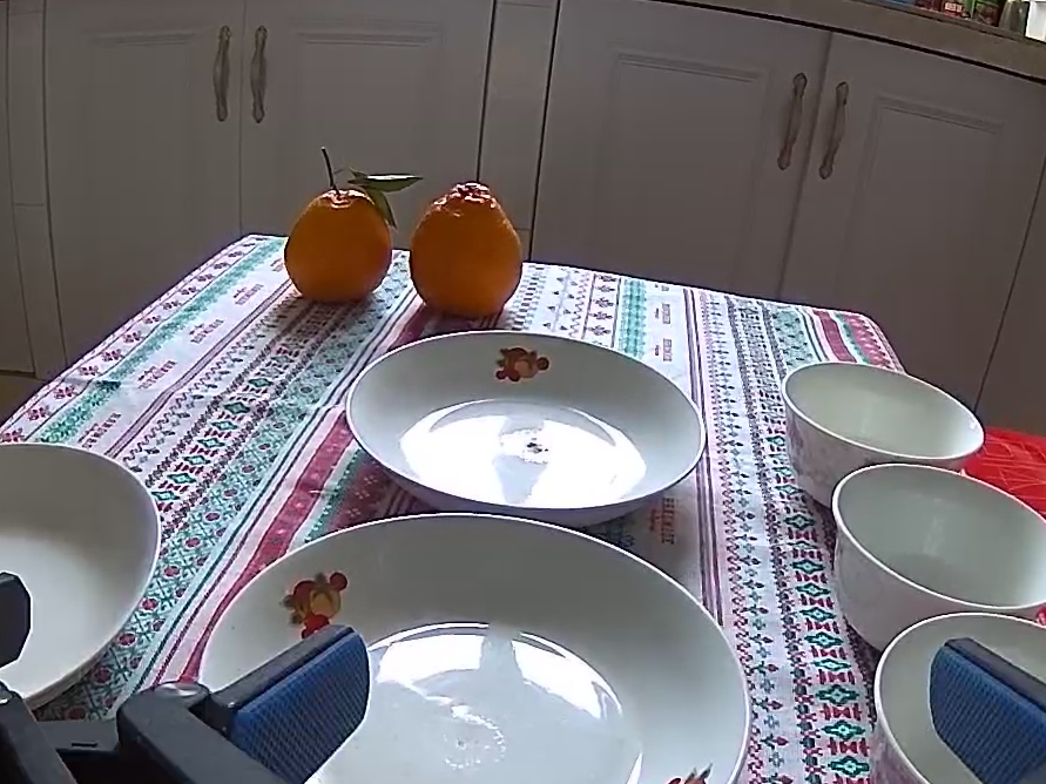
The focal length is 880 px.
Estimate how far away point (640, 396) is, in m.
0.493
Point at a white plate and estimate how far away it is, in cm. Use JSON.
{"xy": [515, 424], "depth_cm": 48.0}
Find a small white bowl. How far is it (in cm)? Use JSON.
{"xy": [926, 541], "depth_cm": 39.7}
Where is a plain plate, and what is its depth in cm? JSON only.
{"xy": [52, 514], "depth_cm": 32.2}
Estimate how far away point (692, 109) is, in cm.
117.2
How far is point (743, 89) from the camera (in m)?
1.158
